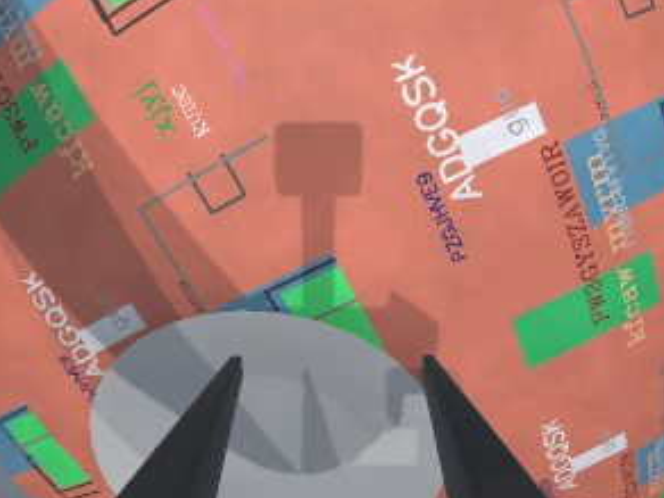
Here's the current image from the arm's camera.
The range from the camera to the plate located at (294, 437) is 34.4 cm.
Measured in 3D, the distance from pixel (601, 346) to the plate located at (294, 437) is 23.2 cm.
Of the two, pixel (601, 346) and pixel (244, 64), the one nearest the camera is pixel (244, 64).
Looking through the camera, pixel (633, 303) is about 31.2 cm away.
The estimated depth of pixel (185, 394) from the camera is 33.1 cm.
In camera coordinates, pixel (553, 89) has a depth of 26.6 cm.
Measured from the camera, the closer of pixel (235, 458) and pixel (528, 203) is pixel (528, 203).
